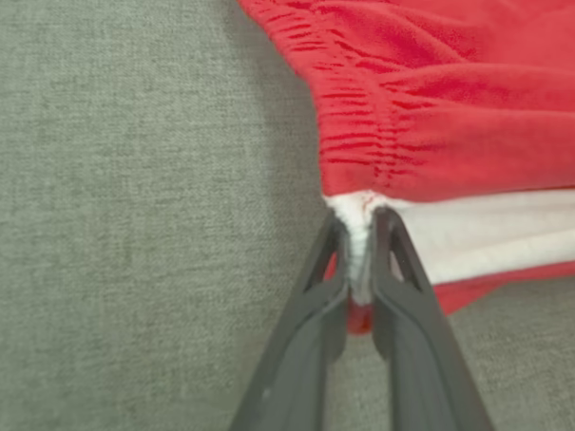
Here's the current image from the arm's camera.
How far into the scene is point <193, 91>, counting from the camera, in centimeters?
Roughly 14.0 cm from the viewpoint.
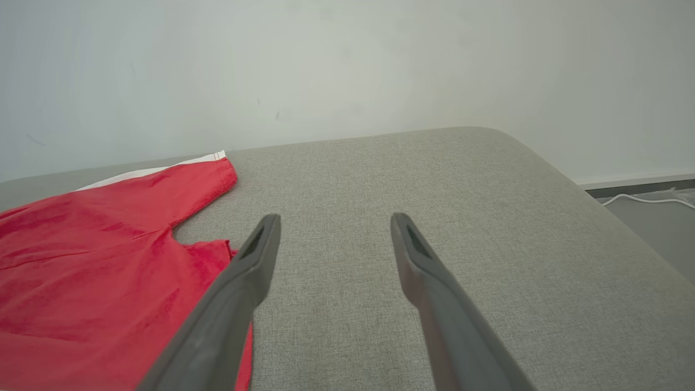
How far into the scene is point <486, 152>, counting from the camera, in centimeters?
Roughly 40.4 cm from the viewpoint.
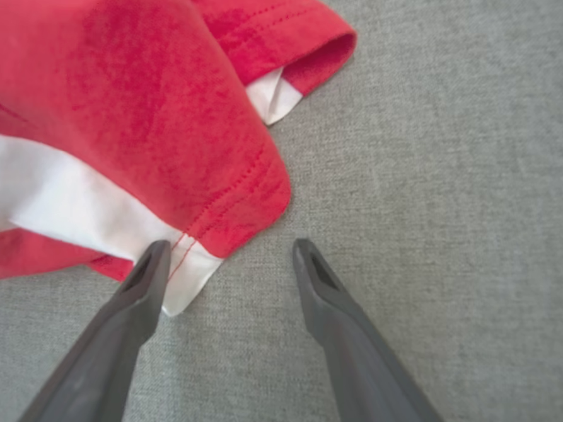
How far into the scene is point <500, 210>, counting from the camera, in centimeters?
Roughly 8.8 cm from the viewpoint.
